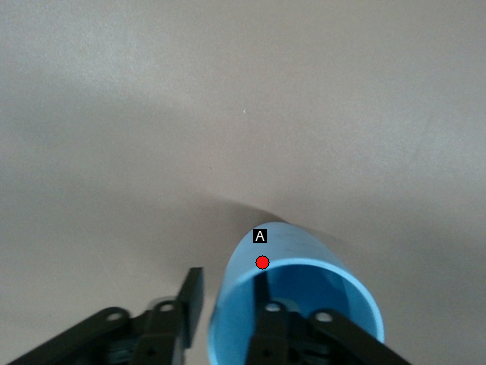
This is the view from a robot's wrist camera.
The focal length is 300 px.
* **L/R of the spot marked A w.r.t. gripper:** right
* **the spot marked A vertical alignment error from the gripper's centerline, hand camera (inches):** up 1.4
